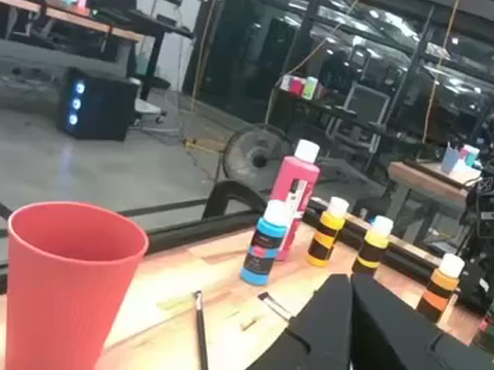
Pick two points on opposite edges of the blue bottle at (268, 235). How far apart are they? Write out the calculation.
Physical span ≈ 10.2 cm
Edges: (251, 282), (281, 201)
Span in the image = √((281 − 251)² + (282 − 201)²) = 86 px
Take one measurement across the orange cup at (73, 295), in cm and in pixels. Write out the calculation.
Physical span ≈ 6.4 cm
Edges: (7, 294), (122, 297)
Span in the image = √((122 − 7)² + (297 − 294)²) = 115 px
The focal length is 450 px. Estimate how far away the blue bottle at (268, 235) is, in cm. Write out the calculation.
Distance = focal length × physical span ÷ span in the image = 450 × 10.2 ÷ 86 = 53.4 cm
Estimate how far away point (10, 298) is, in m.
0.27
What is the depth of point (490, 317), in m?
0.56
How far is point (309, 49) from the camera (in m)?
4.81
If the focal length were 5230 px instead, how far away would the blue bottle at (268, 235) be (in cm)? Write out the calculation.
Distance = focal length × physical span ÷ span in the image = 5230 × 10.2 ÷ 86 = 620.3 cm
